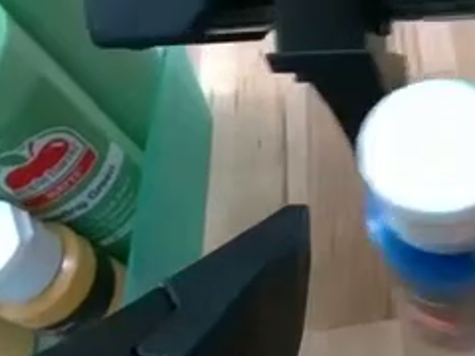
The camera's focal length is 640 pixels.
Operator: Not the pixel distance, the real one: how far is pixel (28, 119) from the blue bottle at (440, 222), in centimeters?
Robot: Roughly 14.4 cm.
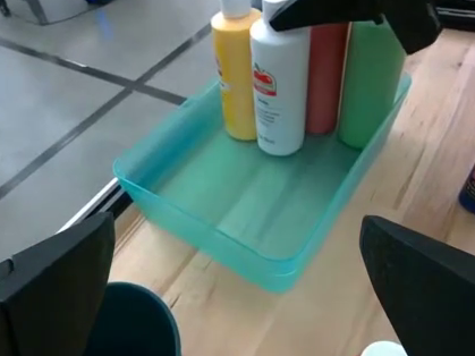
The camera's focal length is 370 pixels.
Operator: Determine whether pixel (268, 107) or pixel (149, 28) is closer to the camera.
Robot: Pretty sure it's pixel (268, 107).
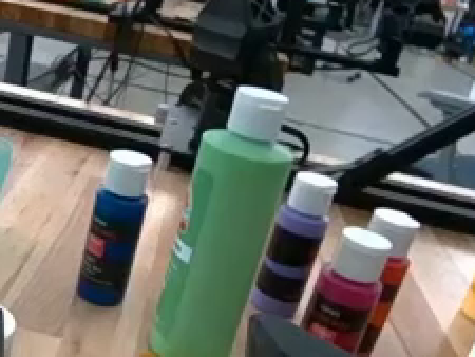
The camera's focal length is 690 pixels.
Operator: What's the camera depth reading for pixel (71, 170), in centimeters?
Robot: 66.3 cm.
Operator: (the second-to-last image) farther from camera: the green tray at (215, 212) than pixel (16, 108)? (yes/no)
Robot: no
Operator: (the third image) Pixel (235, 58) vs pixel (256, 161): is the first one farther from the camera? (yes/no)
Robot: yes
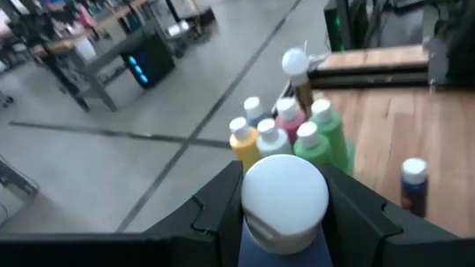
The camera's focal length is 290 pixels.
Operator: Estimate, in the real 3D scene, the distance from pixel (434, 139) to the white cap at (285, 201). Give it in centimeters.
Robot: Just about 51.4 cm.
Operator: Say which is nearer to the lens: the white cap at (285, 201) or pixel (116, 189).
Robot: The white cap at (285, 201), I think.
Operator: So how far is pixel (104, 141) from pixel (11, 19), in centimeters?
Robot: About 170.9 cm, straight-line.
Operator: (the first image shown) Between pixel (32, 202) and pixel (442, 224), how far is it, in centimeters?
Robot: roughly 16.1 cm
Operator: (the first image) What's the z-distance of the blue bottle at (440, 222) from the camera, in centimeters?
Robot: About 10.4 cm.
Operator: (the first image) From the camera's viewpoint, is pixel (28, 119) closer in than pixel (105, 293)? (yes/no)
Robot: yes
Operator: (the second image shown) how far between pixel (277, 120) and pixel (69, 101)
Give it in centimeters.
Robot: The distance is about 206.5 cm.
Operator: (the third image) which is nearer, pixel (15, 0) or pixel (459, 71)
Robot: Pixel (15, 0), I think.
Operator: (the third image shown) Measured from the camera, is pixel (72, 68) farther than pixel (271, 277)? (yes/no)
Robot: yes
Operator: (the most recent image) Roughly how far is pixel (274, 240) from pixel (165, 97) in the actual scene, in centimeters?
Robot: I'd say 326.2 cm.
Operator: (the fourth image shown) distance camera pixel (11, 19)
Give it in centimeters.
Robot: Around 317.0 cm.
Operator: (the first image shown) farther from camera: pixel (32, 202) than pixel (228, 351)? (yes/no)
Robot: yes
